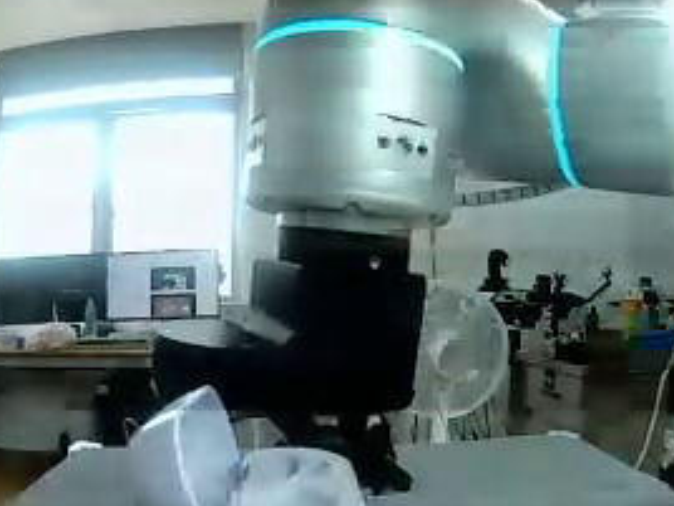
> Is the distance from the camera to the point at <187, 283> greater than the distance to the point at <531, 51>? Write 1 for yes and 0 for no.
1
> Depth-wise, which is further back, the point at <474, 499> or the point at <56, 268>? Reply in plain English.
Of the point at <474, 499> and the point at <56, 268>, the more distant from the viewpoint is the point at <56, 268>.
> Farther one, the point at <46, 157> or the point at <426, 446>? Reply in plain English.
Of the point at <46, 157> and the point at <426, 446>, the more remote from the camera is the point at <46, 157>.
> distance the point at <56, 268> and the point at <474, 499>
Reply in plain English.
The straight-line distance between the point at <56, 268> and the point at <474, 499> is 2.41 m.
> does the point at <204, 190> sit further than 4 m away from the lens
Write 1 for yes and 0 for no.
0
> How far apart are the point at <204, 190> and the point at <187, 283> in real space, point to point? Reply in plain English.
The distance from the point at <204, 190> to the point at <187, 283> is 0.67 m.
